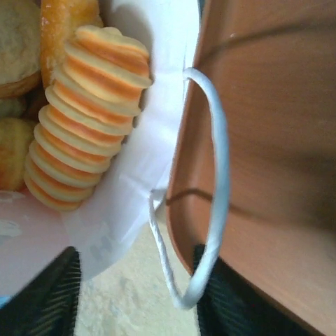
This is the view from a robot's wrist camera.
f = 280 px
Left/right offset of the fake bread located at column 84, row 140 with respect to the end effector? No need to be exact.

Left 4 centimetres.

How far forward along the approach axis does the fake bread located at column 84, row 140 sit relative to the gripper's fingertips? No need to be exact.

~11 centimetres.

